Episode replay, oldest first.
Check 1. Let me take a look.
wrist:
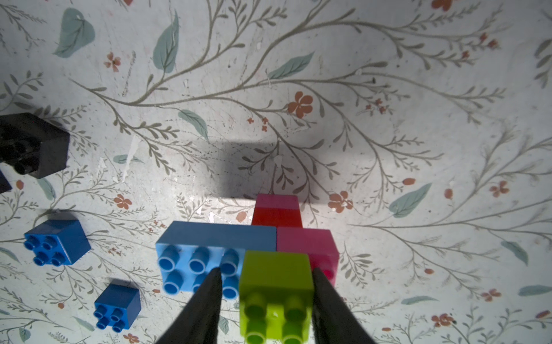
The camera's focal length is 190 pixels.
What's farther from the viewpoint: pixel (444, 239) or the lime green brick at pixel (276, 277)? pixel (444, 239)
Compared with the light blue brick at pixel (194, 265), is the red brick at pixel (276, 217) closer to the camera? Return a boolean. false
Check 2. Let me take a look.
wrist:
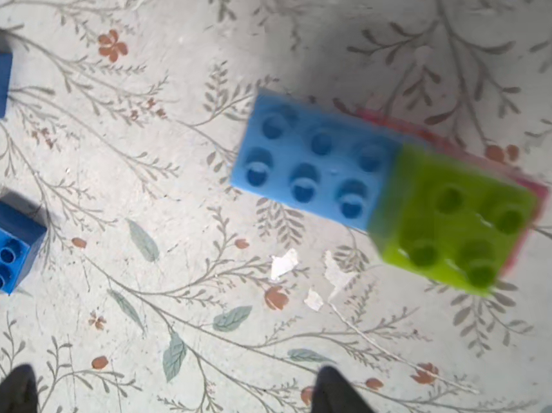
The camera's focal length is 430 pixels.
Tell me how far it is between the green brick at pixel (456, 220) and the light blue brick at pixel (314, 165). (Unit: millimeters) 42
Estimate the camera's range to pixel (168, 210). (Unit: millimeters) 216
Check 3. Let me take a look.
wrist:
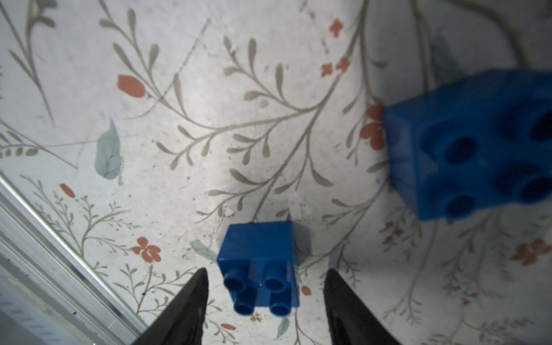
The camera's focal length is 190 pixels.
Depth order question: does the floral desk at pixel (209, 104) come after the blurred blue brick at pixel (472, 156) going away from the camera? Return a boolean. true
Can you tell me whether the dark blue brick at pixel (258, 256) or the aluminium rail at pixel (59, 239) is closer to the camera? dark blue brick
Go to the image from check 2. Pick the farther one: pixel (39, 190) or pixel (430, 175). pixel (39, 190)
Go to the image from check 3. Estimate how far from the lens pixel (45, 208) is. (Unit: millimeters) 106
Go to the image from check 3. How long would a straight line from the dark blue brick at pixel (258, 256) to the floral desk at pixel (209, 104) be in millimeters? 57
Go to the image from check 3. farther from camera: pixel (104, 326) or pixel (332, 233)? pixel (104, 326)
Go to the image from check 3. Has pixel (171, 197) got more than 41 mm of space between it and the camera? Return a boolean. true
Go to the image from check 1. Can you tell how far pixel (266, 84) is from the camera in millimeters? 125
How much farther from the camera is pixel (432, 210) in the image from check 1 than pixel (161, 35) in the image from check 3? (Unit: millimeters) 85
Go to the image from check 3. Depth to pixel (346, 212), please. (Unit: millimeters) 84
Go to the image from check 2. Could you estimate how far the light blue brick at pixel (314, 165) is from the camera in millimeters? 149
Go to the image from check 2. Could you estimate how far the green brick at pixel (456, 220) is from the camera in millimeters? 137
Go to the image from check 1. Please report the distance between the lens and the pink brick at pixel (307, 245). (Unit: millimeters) 105
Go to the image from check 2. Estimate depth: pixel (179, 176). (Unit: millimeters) 210
